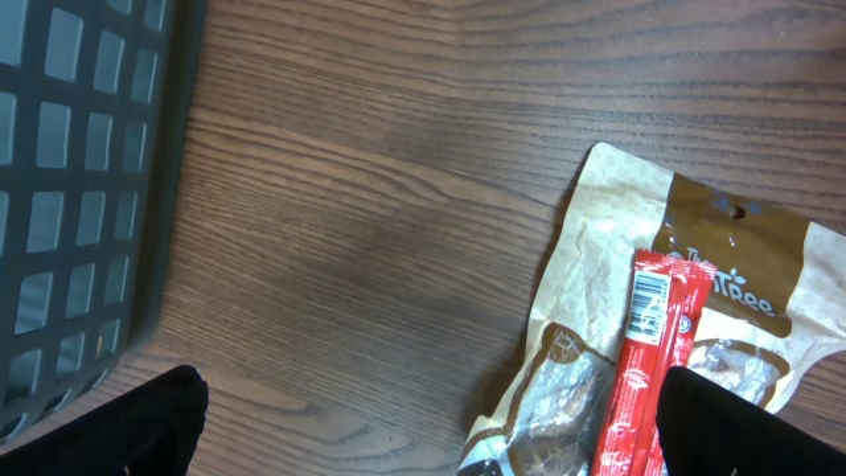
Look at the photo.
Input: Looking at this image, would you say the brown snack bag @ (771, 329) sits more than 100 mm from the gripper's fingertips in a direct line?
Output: Yes
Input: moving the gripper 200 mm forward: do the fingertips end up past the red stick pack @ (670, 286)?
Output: Yes
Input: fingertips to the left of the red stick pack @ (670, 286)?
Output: Yes
